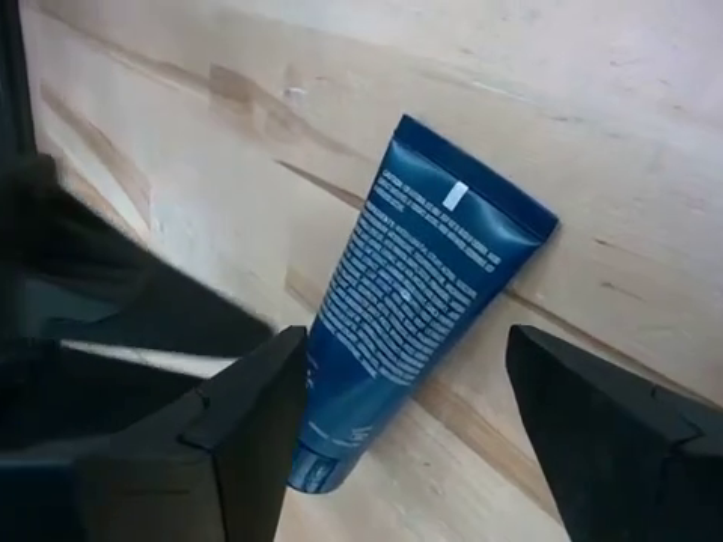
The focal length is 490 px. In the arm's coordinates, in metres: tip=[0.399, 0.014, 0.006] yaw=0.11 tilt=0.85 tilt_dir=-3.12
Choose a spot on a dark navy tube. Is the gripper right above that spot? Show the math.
Dark navy tube: at (452, 228)
Going straight down, the gripper lands at: (437, 344)
Offset right in the picture ≈ 0.001 m
Offset up in the picture ≈ 0.026 m
Picture right, in the arm's axes = (cos(yaw), sin(yaw)) = (cos(0.11), sin(0.11)) = (0.994, 0.110)
Picture up, in the arm's axes = (-sin(yaw), cos(yaw)) = (-0.110, 0.994)
Move = offset right * picture right + offset up * picture up = 0.001 * (0.994, 0.110) + 0.026 * (-0.110, 0.994) = (-0.002, 0.026) m
Goal = tip + move = (0.399, 0.014) + (-0.002, 0.026) = (0.397, 0.040) m
Length of the move = sqrt((-0.002)^2 + 0.026^2) = 0.026 m
Lined up (within 0.02 m)? 0.026 >= 0.02, so no
